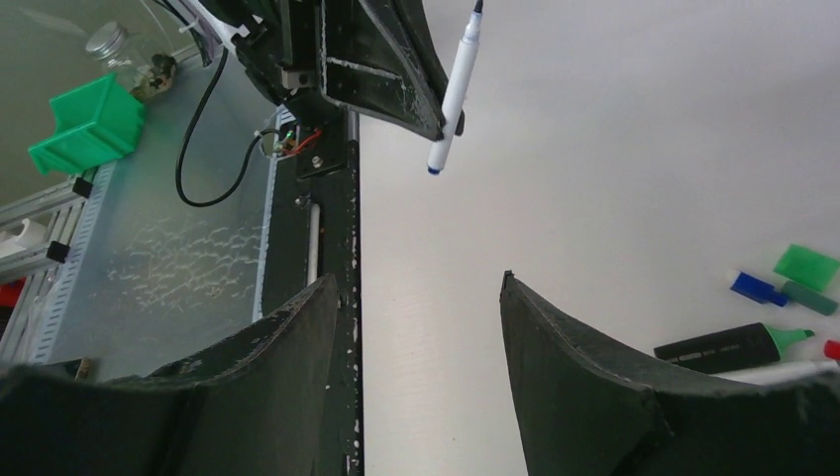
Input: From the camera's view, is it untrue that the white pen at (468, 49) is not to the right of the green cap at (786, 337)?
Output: no
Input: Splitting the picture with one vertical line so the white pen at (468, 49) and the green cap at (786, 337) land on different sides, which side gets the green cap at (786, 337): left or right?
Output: right
